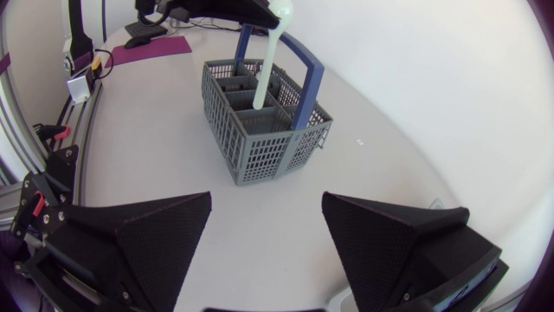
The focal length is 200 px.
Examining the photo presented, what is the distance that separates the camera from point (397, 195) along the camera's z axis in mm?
377

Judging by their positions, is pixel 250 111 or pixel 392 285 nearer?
pixel 392 285

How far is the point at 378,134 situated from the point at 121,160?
0.653 m

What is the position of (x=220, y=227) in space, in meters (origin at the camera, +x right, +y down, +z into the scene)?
(-0.069, 0.115, 0.257)

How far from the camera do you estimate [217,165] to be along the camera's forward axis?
1.088 feet

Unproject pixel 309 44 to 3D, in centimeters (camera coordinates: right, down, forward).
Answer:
(20.4, -51.2, 88.7)

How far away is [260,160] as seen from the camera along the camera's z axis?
0.903 feet

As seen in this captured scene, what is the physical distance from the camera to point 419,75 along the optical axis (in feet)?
1.615

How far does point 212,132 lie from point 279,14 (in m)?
0.273

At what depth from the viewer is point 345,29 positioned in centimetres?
68.5

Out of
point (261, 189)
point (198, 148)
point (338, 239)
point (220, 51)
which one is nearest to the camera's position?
point (338, 239)

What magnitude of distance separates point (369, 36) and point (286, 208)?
707 millimetres

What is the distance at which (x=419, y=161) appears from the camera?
501 millimetres

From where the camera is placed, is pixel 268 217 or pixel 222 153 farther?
pixel 222 153

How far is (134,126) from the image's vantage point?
341mm

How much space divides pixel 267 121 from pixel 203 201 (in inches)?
8.51

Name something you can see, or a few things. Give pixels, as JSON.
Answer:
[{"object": "slim pale-green plastic utensil", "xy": [268, 70]}]

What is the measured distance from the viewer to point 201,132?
1.234ft
